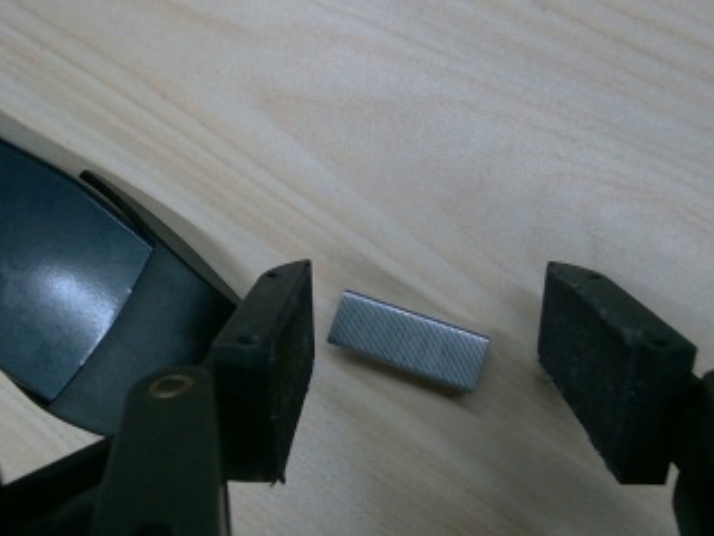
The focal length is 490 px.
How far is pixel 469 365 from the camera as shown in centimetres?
10.2

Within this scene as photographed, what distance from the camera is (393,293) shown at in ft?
0.385

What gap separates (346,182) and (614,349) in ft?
0.249

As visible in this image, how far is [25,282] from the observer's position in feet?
0.391

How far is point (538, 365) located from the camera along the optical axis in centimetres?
10.9

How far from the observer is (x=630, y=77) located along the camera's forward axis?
114 mm

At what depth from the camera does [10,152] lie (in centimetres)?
12.6

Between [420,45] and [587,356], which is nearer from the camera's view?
[587,356]

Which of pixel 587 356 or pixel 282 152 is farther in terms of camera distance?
pixel 282 152

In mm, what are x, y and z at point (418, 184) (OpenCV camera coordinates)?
(15, -21, 120)

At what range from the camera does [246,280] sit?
125 mm

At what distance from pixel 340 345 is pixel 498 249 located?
4.4cm

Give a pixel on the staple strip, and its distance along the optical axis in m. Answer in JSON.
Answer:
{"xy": [411, 340], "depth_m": 0.105}

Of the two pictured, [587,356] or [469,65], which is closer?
[587,356]

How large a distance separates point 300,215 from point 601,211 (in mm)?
73

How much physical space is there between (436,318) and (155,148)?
0.088 meters

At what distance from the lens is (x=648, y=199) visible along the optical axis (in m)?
0.109

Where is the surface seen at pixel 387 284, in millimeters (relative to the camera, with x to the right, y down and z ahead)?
(8, 4, 118)
